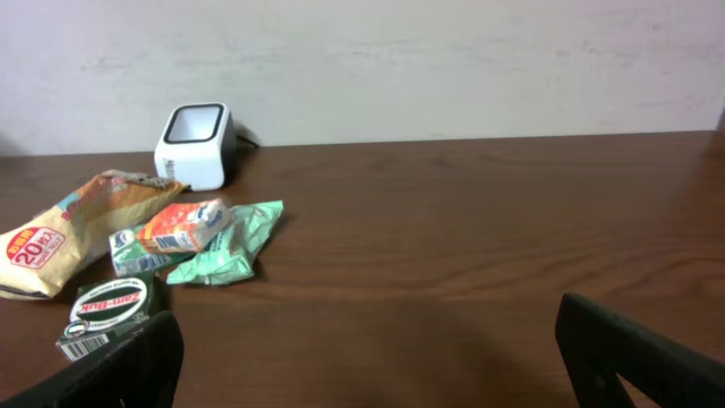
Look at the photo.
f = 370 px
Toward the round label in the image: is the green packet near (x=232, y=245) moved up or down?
Down
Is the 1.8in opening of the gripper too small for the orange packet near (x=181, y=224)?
Yes
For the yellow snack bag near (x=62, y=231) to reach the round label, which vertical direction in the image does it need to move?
Down
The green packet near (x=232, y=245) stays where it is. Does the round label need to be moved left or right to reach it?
Right
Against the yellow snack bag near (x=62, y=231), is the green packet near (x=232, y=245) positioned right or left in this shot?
Right
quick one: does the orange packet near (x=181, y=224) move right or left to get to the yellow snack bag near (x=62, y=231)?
Left
